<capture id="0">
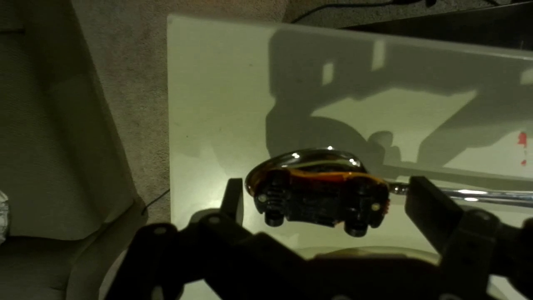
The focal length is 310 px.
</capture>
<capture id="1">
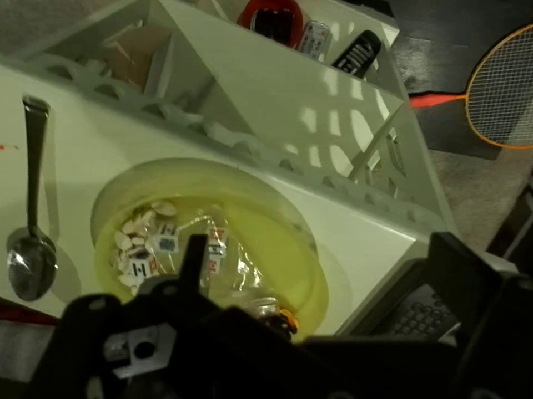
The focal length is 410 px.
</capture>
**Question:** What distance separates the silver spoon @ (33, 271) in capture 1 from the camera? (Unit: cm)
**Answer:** 33.5

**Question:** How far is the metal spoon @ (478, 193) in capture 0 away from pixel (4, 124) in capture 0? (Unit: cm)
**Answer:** 148.9

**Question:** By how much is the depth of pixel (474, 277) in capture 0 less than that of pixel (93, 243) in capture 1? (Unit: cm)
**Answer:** 24.9

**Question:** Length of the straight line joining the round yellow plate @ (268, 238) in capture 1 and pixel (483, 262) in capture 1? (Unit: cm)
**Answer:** 18.1

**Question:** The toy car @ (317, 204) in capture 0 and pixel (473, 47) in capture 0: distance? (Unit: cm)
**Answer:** 10.6

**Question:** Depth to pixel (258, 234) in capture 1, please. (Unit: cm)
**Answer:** 30.0

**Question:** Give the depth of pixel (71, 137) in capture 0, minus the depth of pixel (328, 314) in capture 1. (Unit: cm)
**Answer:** 88.2

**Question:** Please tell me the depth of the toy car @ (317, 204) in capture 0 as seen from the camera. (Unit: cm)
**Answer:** 14.7

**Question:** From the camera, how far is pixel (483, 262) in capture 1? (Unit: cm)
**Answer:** 13.4

